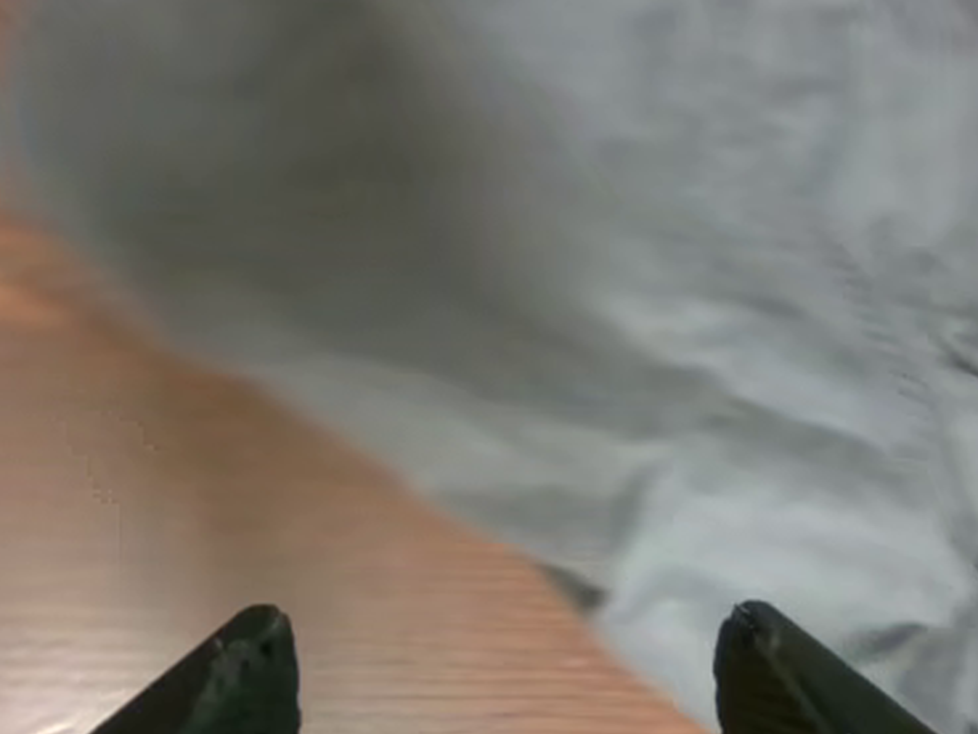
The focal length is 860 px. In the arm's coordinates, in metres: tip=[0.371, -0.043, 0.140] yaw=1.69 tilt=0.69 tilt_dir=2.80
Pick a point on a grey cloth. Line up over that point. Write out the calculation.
Grey cloth: pixel (748, 197)
Going straight down, the gripper lands at: (319, 543)
Gap right in the picture ≈ 0.139 m
Gap up in the picture ≈ 0.112 m
Picture right, in the arm's axes = (cos(yaw), sin(yaw)) = (cos(1.69), sin(1.69)) = (-0.119, 0.993)
Picture up, in the arm's axes = (-sin(yaw), cos(yaw)) = (-0.993, -0.119)
Move = gap right × picture right + gap up × picture up = 0.139 × (-0.119, 0.993) + 0.112 × (-0.993, -0.119) = (-0.128, 0.125) m
Goal = tip + move = (0.371, -0.043) + (-0.128, 0.125) = (0.243, 0.082) m
Length of the move = √((-0.128)² + 0.125²) = 0.179 m
Lined up to begin with (within 0.02 m)? 0.179 ≥ 0.02, so no
